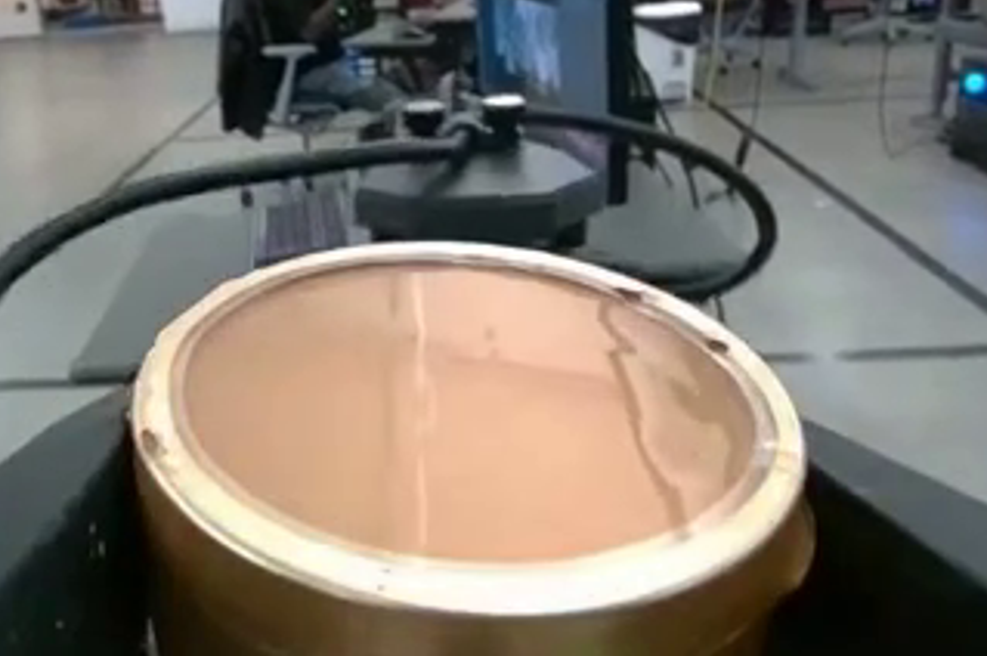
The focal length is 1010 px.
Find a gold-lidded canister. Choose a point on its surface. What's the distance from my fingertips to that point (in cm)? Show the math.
Where the fingertips would meet: at (451, 435), depth ≈ 10.9 cm
Gold-lidded canister: at (462, 515), depth ≈ 8.8 cm
Forward = object depth − fingertip depth = 8.8 − 10.9 = -2.1 cm
Right of the fingertips ≈ -0.1 cm
Down from the fingertips ≈ 0.3 cm
Distance = √(forward² + right² + down²) = √((-2.1)² + (-0.1)² + 0.3²) = 2.1 cm
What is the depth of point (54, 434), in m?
0.089
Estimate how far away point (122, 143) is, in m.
4.900
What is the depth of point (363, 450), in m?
0.093
